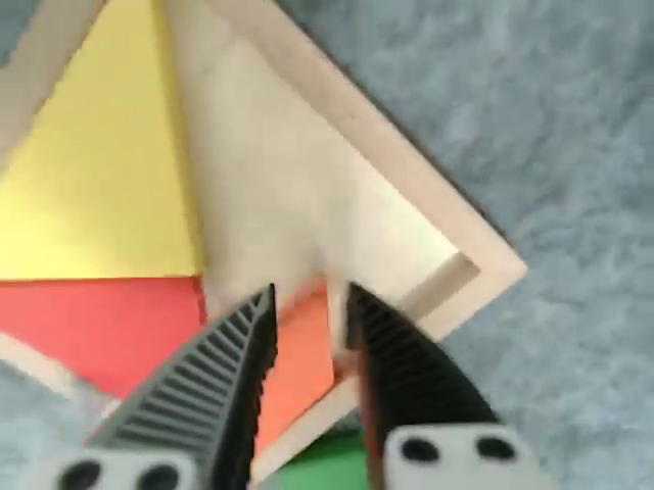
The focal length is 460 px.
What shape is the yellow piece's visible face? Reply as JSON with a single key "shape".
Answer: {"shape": "triangle"}
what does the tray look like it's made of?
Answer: It looks like light-coloured wood.
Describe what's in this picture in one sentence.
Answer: A gripper with two dark ridged fingers is over a light wooden tray holding yellow, red and orange flat-sided pieces, with a green piece partly in view below and a mottled grey-blue surface around it.
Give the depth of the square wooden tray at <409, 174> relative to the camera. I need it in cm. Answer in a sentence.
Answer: Relative to the camera, the square wooden tray at <409, 174> sits at a depth of 12cm.
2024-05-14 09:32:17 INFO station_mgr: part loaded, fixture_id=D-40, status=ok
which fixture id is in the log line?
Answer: The fixture id is D-40.
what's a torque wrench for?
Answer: It tightens a bolt or nut to a set torque.
